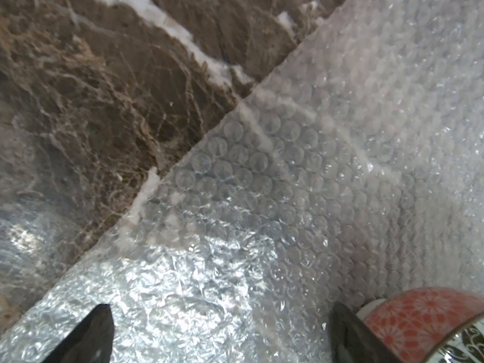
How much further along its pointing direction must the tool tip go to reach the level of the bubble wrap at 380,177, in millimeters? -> 78 millimeters.
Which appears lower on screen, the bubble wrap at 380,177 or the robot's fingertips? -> The robot's fingertips.
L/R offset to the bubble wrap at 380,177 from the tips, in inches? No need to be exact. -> 4 inches to the right.
